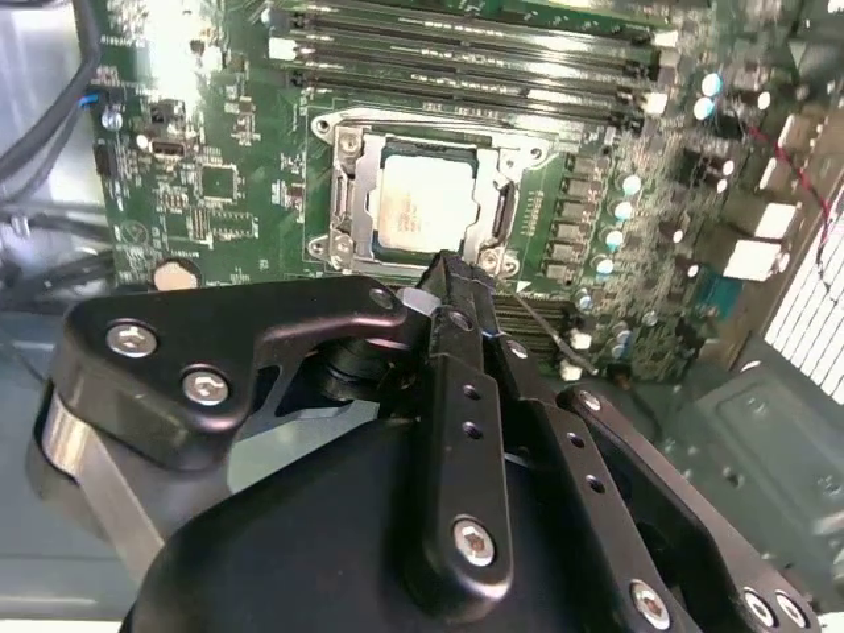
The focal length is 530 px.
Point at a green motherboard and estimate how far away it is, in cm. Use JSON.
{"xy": [561, 144], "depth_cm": 23.1}
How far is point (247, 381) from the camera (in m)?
0.073
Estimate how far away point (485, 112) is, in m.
0.223
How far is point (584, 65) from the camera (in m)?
0.214
